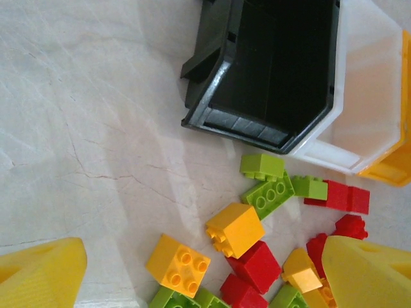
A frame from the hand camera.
How far does the camera sit from the yellow-orange brick at (236, 228)? I need it in cm. 22.3 cm.
Estimate the distance between the camera and the spot at pixel (176, 229). I need it in cm. 22.9 cm.
What's the range from the camera to the spot at pixel (54, 102)? I need it in cm. 18.8 cm.
How far away from the viewer does the spot at pixel (108, 78) sit? I need it in cm. 20.8 cm.
Which of the spot at pixel (114, 267) or the spot at pixel (409, 190) is the shorter distance from the camera? The spot at pixel (114, 267).
From this vantage point, how far off is the spot at pixel (303, 111)? I need it in cm. 24.2 cm.
